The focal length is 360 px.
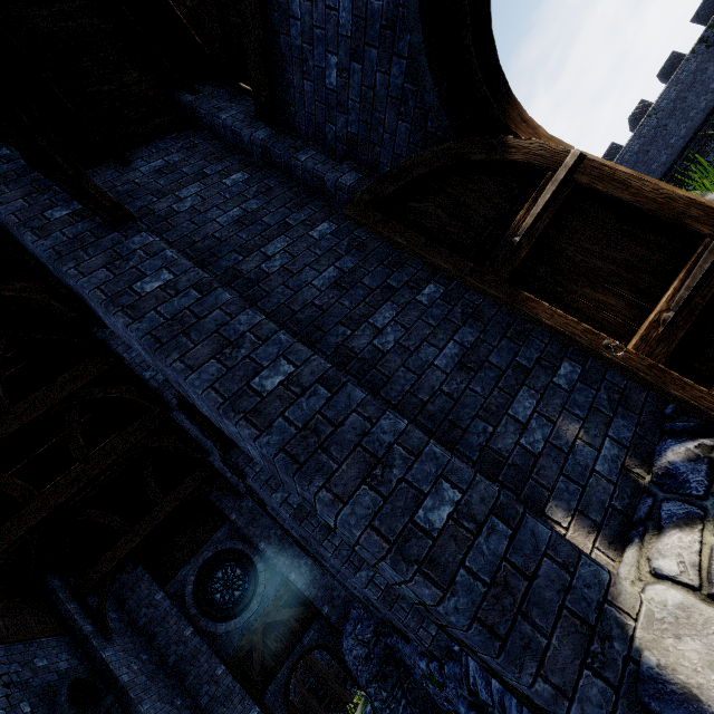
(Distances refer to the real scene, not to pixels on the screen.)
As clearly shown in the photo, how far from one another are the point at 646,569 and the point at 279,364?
284cm

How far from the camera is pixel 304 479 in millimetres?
2326

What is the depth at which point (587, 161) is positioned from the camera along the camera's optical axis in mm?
2854

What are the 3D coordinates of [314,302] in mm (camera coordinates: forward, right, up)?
(3557, -428, 539)

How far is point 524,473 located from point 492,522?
67 centimetres

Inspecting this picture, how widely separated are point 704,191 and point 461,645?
8043mm

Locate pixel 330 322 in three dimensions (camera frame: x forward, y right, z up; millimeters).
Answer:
(3430, -252, 327)

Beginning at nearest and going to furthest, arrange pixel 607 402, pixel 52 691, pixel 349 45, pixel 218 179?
pixel 607 402 → pixel 349 45 → pixel 218 179 → pixel 52 691

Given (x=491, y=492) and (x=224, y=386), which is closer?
(x=491, y=492)

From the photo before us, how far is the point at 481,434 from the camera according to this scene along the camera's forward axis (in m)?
2.90

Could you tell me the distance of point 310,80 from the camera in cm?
416

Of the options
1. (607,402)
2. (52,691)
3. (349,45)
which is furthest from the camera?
(52,691)

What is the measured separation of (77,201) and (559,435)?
5.16m

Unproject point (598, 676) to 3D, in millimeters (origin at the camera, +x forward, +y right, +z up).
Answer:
(1879, 1271, -1682)

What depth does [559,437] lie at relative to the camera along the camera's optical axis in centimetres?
294

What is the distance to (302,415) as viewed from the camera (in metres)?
2.57

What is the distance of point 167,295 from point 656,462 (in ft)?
13.9

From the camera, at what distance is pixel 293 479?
93.9 inches

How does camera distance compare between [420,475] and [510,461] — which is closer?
[420,475]

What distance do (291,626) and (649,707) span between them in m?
12.5

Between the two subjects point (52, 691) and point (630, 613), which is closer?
point (630, 613)

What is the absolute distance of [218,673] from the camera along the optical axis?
10688 millimetres

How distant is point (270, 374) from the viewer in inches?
108
